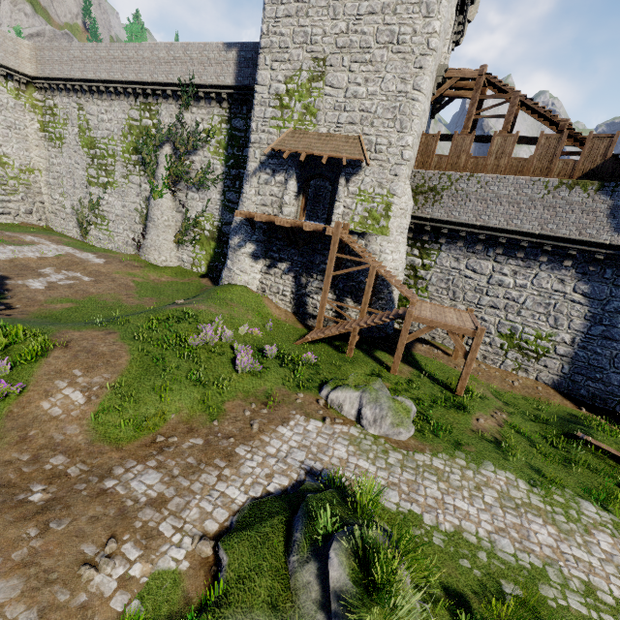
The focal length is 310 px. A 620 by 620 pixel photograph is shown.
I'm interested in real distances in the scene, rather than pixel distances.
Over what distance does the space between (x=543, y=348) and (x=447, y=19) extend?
17.6 meters

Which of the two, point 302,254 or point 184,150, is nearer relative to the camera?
point 302,254

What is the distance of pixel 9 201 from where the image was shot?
28.4m

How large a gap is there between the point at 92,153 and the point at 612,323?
128ft

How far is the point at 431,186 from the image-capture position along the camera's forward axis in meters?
17.9

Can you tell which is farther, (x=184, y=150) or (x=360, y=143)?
(x=184, y=150)

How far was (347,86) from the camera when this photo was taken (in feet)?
54.5

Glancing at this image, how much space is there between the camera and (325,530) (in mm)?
6125

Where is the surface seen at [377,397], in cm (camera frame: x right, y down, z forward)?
(248, 323, 1142)

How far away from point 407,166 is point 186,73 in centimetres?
1797

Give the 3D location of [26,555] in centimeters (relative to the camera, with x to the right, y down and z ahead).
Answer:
(-492, 426, 538)

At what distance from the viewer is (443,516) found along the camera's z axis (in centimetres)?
806

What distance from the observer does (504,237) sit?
53.7ft

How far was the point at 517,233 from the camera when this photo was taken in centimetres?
1594

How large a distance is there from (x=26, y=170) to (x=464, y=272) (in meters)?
39.4

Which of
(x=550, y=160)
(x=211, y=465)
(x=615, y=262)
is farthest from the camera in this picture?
(x=550, y=160)

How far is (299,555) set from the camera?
5793 millimetres

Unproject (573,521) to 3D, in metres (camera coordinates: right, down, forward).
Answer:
(7.32, 5.89, 8.63)

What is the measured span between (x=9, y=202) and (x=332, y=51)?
31.4 metres

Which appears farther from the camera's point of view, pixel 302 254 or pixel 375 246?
pixel 302 254

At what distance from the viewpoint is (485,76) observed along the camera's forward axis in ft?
55.6

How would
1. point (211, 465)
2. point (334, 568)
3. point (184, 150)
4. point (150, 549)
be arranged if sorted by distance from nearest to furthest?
point (334, 568) < point (150, 549) < point (211, 465) < point (184, 150)

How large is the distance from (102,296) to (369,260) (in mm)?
15851
